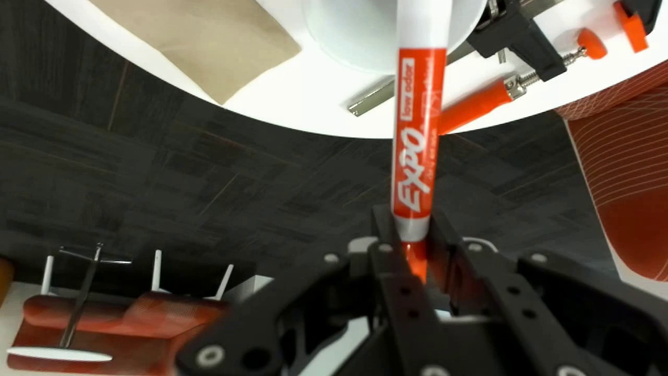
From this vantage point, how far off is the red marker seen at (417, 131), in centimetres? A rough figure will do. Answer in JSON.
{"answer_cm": 13}
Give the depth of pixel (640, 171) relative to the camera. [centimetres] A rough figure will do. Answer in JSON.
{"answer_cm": 74}
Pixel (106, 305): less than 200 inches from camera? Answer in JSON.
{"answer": true}
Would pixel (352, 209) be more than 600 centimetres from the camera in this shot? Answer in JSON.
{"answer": false}
